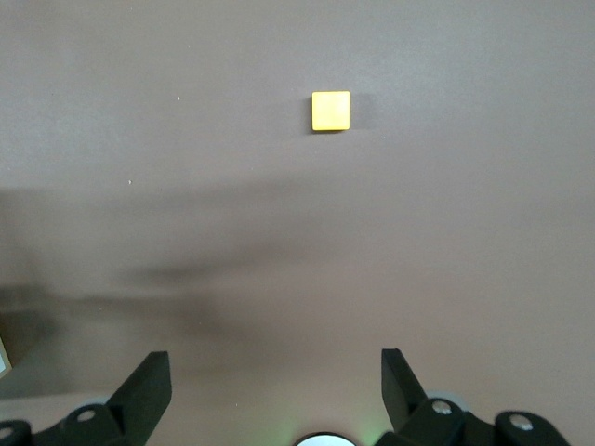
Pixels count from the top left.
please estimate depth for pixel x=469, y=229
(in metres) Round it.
The depth is 0.57 m.
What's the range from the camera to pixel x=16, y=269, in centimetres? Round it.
Its depth is about 62 cm.
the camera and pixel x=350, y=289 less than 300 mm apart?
Nope.
